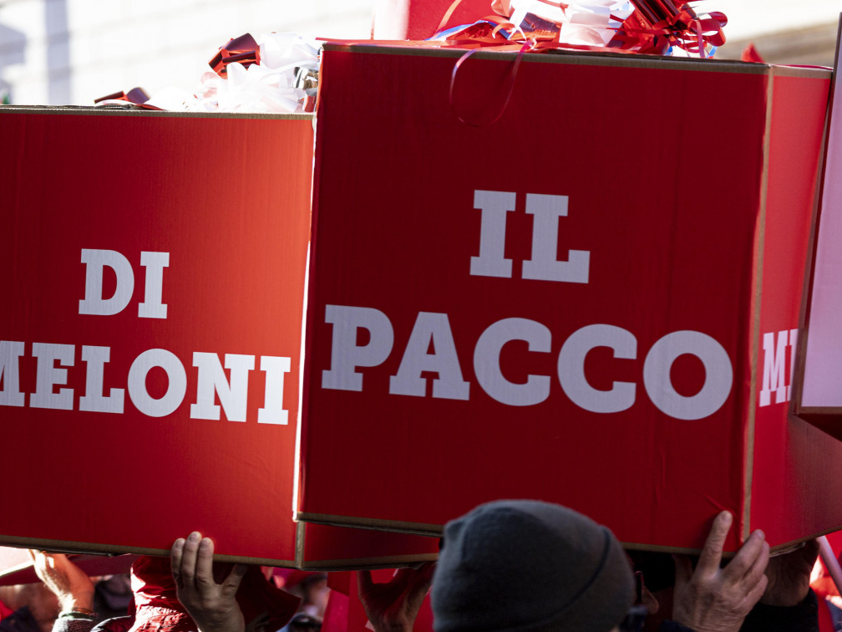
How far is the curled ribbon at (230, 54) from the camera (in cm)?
581.1
